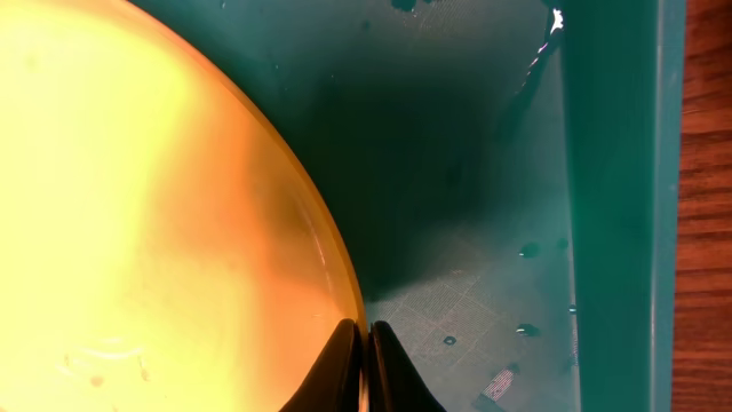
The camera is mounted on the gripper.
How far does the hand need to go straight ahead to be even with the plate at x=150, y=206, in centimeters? 2.0 centimeters
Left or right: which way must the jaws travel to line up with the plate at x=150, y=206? Left
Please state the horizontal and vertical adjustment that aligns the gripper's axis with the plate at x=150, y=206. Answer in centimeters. Left by 5.8 centimeters, up by 2.8 centimeters
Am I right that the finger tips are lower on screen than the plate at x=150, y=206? Yes
